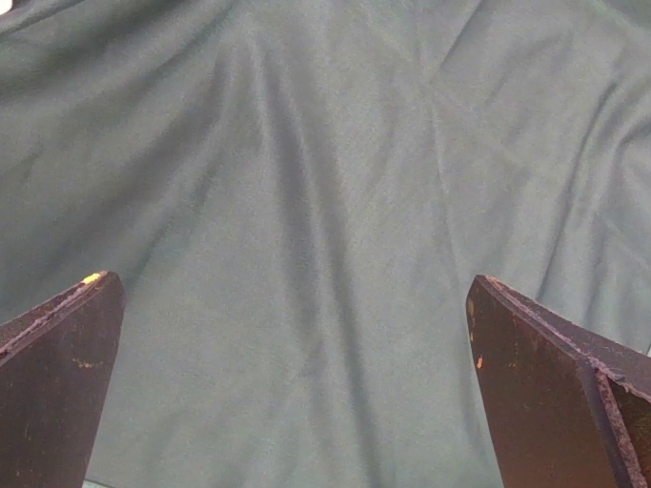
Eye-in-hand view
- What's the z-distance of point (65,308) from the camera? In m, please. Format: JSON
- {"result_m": 0.114}
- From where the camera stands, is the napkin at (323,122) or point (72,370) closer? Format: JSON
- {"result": "point (72,370)"}
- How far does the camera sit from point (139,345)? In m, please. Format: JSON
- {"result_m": 0.262}
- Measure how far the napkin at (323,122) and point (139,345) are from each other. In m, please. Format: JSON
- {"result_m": 0.131}
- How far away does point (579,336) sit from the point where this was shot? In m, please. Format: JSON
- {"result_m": 0.105}
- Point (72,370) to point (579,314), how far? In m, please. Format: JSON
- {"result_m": 0.330}
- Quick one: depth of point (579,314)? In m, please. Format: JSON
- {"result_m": 0.378}
